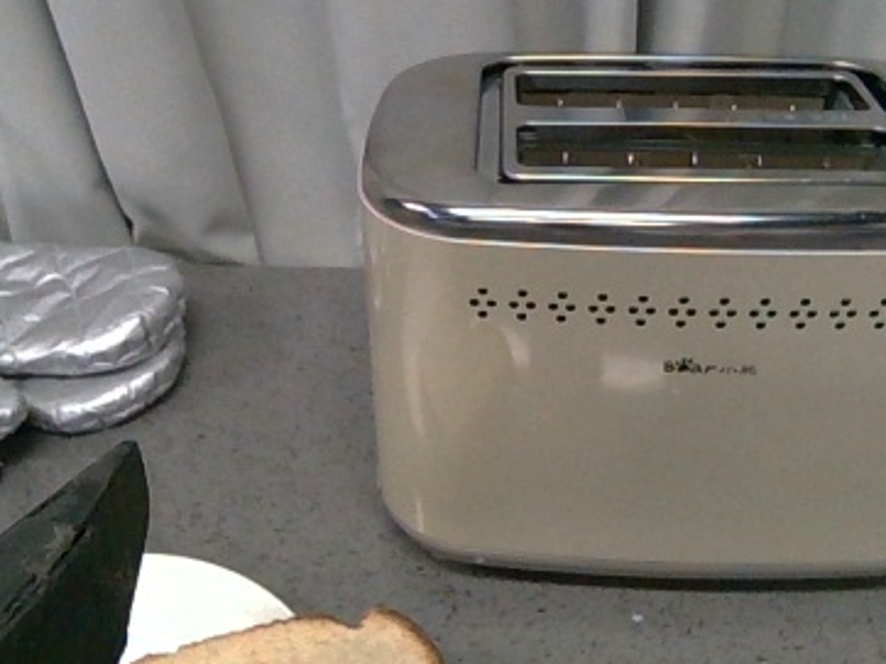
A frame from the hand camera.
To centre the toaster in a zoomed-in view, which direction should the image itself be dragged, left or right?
Left.
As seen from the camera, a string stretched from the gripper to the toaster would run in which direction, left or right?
Right.
